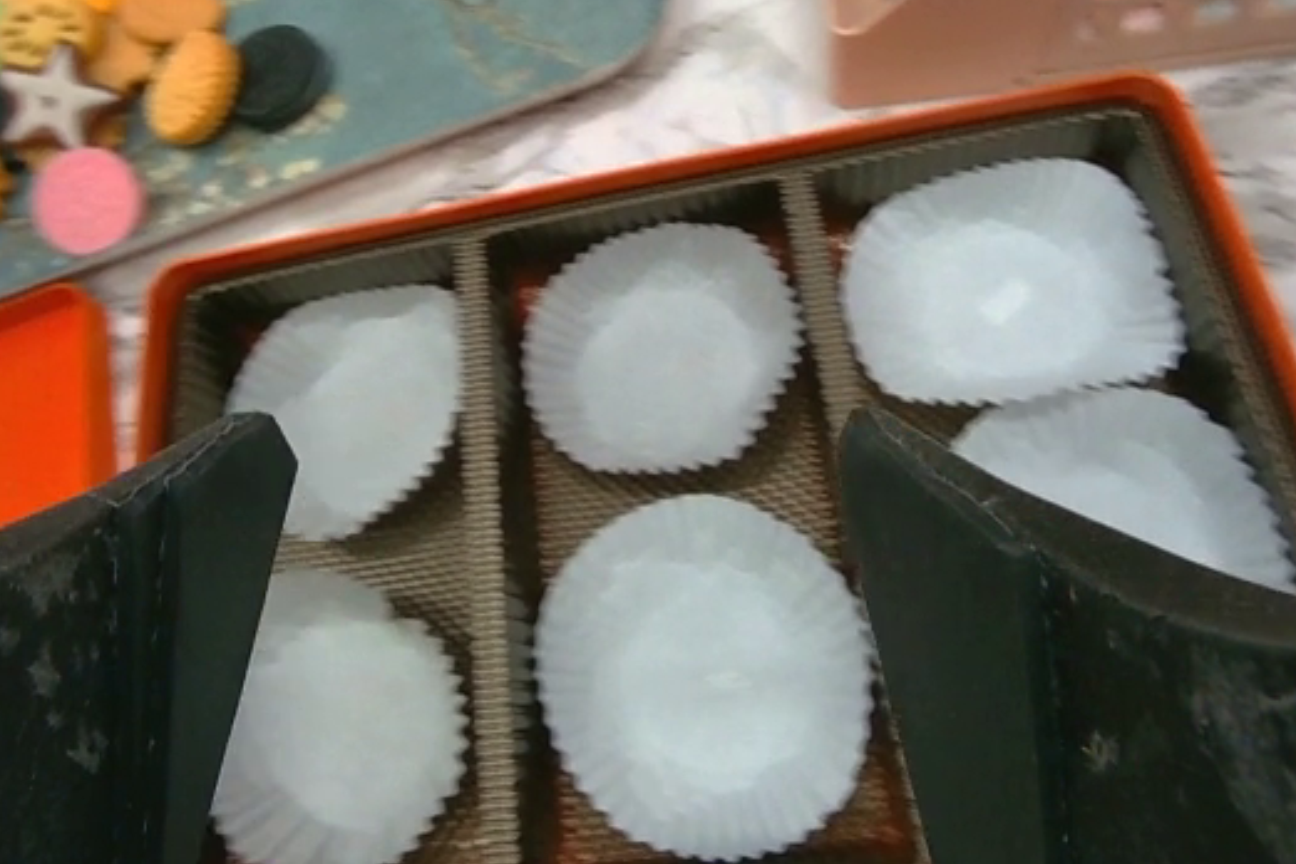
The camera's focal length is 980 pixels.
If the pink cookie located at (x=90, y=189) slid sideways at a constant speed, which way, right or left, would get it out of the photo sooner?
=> left
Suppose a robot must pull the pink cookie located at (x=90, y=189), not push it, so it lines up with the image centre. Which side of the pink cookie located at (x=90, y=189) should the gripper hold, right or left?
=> right
